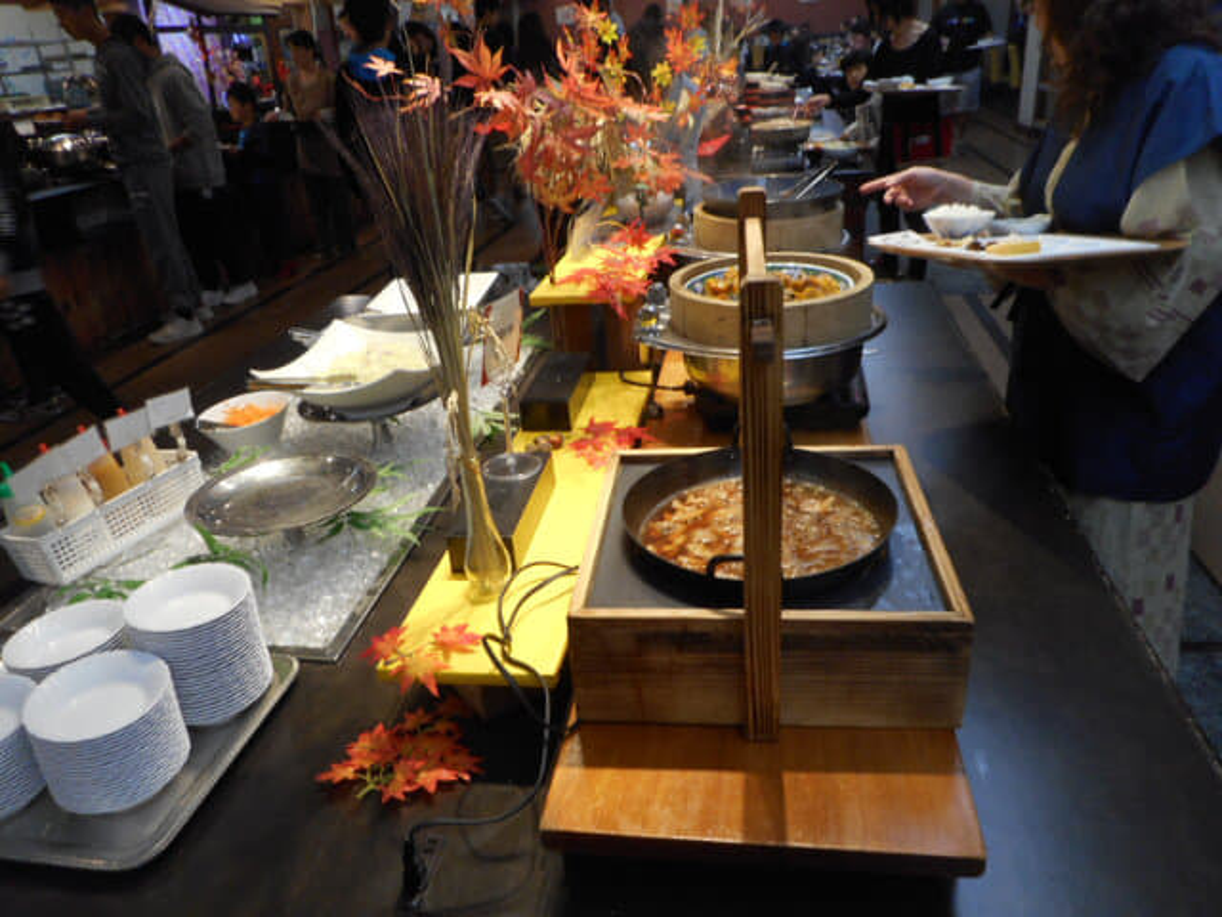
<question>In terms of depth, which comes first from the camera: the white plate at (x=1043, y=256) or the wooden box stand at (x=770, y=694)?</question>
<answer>The wooden box stand</answer>
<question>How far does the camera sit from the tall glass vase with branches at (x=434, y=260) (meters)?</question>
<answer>1.19 m</answer>
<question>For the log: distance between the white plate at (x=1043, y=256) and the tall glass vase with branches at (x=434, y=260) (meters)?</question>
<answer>0.87 m</answer>
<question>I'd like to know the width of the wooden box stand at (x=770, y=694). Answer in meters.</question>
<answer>0.39 m</answer>
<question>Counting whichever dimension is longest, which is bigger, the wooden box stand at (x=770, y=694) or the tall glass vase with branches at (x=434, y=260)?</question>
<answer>The wooden box stand</answer>
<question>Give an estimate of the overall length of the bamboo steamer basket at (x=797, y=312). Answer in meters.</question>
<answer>0.30 m</answer>
